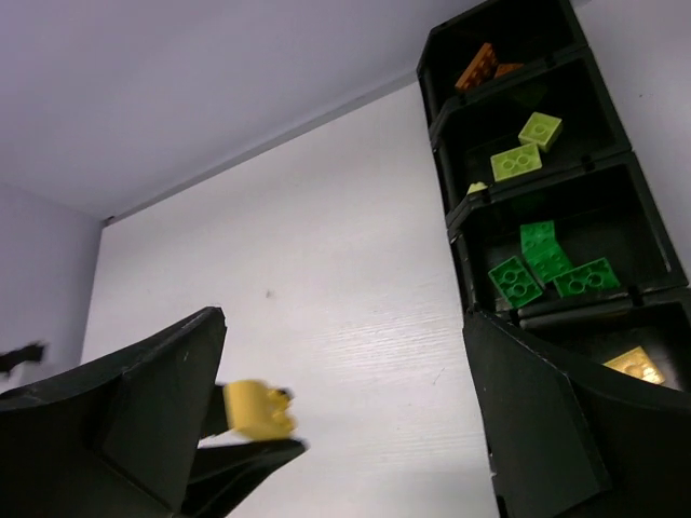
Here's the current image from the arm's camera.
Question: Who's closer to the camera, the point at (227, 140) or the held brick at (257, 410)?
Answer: the held brick at (257, 410)

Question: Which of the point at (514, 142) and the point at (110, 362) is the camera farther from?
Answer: the point at (514, 142)

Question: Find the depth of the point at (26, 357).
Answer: 18.7 cm

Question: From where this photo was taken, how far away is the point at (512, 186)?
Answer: 39.0 cm

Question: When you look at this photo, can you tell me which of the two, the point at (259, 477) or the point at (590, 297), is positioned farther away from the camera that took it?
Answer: the point at (590, 297)

